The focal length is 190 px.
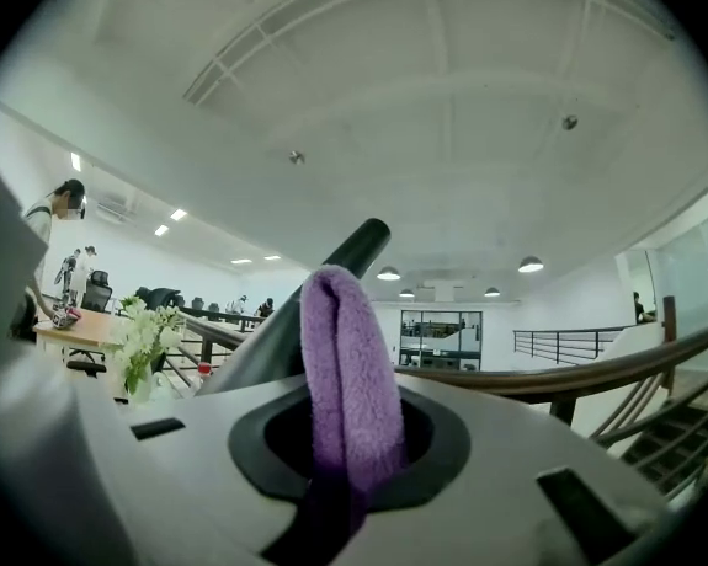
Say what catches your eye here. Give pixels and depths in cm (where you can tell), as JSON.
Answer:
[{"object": "lamp", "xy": [388, 273], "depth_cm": 393.4}, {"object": "cloth", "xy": [342, 370]}]

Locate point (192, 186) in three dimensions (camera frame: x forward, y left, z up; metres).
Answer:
(1.710, 2.043, 1.203)

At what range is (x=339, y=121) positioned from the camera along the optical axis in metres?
1.934

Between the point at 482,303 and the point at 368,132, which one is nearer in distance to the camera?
the point at 368,132

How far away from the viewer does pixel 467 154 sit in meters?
2.128

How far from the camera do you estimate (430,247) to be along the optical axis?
14.725 feet

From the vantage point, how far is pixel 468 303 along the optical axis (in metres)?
6.298

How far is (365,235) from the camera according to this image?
8.71 inches

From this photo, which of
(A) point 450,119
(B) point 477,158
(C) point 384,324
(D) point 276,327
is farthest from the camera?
(C) point 384,324

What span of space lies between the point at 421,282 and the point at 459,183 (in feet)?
12.297

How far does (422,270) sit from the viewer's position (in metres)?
5.535

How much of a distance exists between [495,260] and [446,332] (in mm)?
3262

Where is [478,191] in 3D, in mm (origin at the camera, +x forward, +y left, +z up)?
(2687, -2208, 1611)

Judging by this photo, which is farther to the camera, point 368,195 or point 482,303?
point 482,303

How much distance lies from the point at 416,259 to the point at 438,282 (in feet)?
4.416

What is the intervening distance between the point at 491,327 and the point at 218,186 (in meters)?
8.393

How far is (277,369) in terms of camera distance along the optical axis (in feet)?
0.406

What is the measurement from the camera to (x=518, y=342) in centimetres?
513.5
